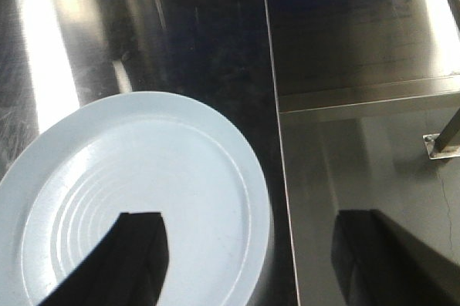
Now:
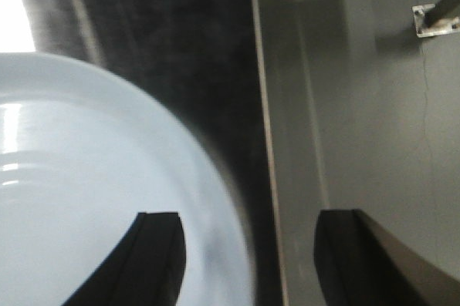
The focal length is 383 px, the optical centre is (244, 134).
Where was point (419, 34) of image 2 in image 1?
[431, 157]
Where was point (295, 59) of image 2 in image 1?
[321, 179]
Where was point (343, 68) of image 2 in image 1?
[367, 188]
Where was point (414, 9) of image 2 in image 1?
[424, 137]
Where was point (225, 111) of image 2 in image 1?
[256, 128]
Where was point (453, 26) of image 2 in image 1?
out of view
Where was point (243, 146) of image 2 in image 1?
[265, 146]
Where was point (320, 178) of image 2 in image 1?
hidden
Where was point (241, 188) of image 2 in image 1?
[264, 168]
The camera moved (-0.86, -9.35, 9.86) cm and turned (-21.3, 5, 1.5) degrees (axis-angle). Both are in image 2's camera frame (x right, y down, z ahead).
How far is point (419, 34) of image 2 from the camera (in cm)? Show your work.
Match in image 1: (431, 157)
Lens distortion: small
Without the rotation = (431, 157) rotated by (21.3, -5, -1.5) degrees = (398, 8)
Parallax in y = 8 - 34 = -26 px
Pixels from centre = 8 - 134 = -126 px
Depth = (focal length * move down - pixels from centre * move ahead) / parallax = (383 * (-9.35) - (-126) * 9.86) / (-26) = (-3581.05 - (-1242.36)) / (-26) = -2338.69 / (-26) = 89.9 cm
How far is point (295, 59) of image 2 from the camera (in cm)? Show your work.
Match in image 1: (321, 179)
Lens distortion: small
Without the rotation = (321, 179) rotated by (21.3, -5, -1.5) degrees = (287, 33)
Parallax in y = 33 - 59 = -26 px
Pixels from centre = 33 - 134 = -101 px
Depth = (focal length * move down - pixels from centre * move ahead) / parallax = (383 * (-9.35) - (-101) * 9.86) / (-26) = (-3581.05 - (-995.86)) / (-26) = -2585.19 / (-26) = 99.4 cm
